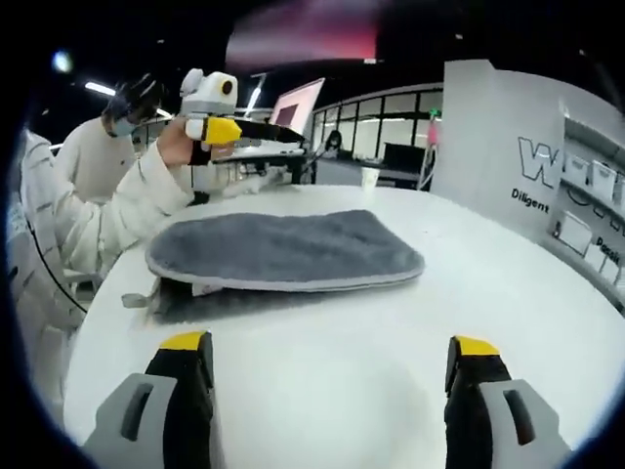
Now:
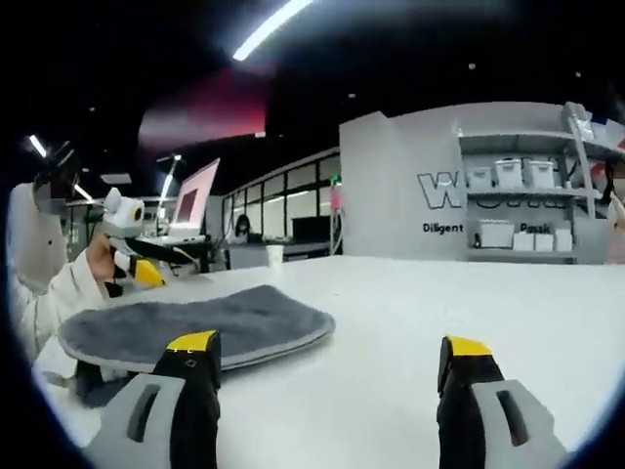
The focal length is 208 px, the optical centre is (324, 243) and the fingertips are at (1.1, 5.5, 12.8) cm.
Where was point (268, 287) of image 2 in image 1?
[367, 213]
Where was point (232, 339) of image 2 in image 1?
[334, 261]
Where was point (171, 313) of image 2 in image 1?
[268, 226]
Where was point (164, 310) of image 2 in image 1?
[261, 222]
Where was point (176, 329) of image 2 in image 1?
[277, 244]
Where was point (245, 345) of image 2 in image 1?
[346, 269]
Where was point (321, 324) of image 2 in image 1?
[417, 264]
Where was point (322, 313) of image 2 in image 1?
[416, 252]
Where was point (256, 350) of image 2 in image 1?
[355, 277]
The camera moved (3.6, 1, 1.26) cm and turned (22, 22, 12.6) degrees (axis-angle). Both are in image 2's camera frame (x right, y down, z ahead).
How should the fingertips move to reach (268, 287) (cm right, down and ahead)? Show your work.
In image 1: (367, 213)
Lens distortion: too large to triangulate
Depth ≈ 35.1 cm
Right of the camera ≈ -9.9 cm
Down from the camera ≈ 7.7 cm
From the fingertips = (right, down, depth) - fingertips = (-9.9, 7.7, 35.1) - (1.1, 5.5, 12.8) = (-11.0, 2.2, 22.3) cm
Is that point where the fingertips would close? no
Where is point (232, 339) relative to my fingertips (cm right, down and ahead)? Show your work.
In image 1: (334, 261)
Lens distortion: too large to triangulate
Depth ≈ 17.8 cm
Right of the camera ≈ -9.2 cm
Down from the camera ≈ 9.6 cm
From the fingertips = (right, down, depth) - fingertips = (-9.2, 9.6, 17.8) - (1.1, 5.5, 12.8) = (-10.3, 4.1, 5.0) cm
Is that point where the fingertips would close? no
